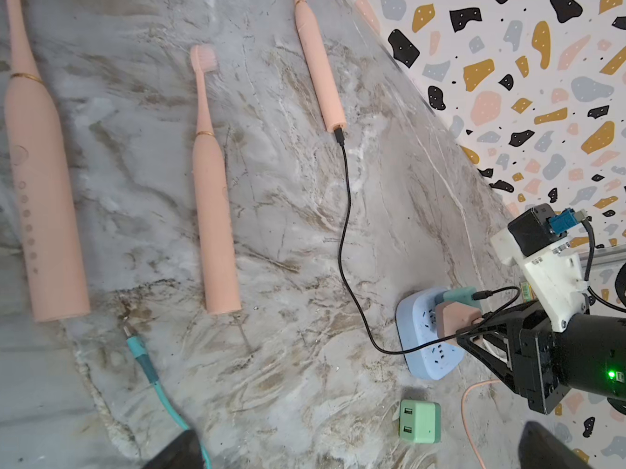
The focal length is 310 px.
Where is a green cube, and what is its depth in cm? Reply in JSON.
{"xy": [418, 414], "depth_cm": 34.7}
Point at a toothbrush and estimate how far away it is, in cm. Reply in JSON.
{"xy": [52, 251], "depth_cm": 17.6}
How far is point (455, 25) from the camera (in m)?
0.469
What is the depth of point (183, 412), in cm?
22.2
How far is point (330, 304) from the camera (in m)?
0.324
